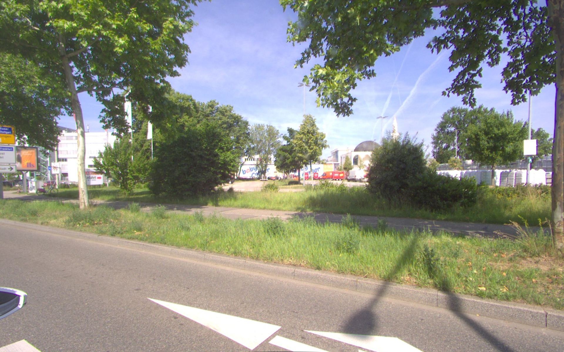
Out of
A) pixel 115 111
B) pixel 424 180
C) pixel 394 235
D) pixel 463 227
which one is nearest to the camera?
pixel 394 235

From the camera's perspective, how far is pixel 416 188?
12267 mm

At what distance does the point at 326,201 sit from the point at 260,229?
741cm

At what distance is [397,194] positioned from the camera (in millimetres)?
13634

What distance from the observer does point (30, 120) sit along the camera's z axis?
20042 millimetres

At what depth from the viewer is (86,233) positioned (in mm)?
8002

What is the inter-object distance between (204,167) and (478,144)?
86.0 ft

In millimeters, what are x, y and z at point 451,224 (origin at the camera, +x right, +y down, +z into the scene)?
(5693, 1399, 9730)

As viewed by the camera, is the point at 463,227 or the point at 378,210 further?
the point at 378,210

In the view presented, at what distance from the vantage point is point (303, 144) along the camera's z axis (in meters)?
22.5

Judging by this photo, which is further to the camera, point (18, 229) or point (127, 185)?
point (127, 185)

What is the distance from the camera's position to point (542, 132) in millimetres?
41856

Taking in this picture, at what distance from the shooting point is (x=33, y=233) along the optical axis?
8863 mm

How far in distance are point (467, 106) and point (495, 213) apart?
457 cm

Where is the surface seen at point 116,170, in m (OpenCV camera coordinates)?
(-13.64, -0.82, 23.68)

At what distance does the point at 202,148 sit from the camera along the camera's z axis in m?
18.9

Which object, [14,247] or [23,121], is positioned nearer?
[14,247]

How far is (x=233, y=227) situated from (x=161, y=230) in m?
1.90

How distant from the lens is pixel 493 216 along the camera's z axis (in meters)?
9.97

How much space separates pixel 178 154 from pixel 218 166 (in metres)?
2.65

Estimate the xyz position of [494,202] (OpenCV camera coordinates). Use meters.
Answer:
(8.06, 0.77, 10.97)

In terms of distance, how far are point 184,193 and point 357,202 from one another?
35.3 ft

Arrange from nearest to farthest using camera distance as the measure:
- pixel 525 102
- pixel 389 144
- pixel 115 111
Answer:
pixel 525 102 < pixel 389 144 < pixel 115 111
